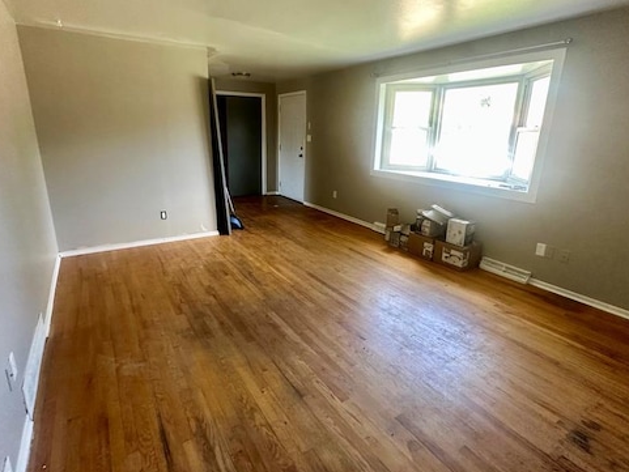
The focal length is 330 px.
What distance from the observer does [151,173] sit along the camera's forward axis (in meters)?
3.76

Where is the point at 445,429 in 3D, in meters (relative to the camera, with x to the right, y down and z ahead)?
(0.63, 0.94, 1.73)

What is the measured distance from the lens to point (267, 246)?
4083 millimetres

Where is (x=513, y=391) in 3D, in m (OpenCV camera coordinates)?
(1.10, 0.86, 1.99)

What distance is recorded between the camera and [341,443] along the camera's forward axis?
1617mm

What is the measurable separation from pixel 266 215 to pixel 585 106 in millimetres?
4101

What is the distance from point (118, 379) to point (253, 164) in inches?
210

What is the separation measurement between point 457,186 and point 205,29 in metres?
3.05

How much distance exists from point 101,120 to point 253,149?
3.49 m

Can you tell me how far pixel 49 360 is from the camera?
2.04 meters

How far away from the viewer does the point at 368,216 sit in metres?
4.98

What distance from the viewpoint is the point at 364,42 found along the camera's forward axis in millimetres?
3404

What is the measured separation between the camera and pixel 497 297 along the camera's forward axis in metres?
3.05

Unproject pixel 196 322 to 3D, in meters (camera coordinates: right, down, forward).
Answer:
(-0.89, 0.64, 2.50)

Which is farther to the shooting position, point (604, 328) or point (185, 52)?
point (185, 52)

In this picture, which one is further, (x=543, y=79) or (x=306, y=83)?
(x=306, y=83)

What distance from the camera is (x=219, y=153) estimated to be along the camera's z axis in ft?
13.4

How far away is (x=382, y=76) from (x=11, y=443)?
469 centimetres

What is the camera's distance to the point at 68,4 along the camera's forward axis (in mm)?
2303

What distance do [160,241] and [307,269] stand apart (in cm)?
196

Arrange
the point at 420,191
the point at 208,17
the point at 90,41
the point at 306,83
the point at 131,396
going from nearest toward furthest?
1. the point at 131,396
2. the point at 208,17
3. the point at 90,41
4. the point at 420,191
5. the point at 306,83

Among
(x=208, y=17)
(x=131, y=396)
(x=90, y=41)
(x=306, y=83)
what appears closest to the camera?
(x=131, y=396)
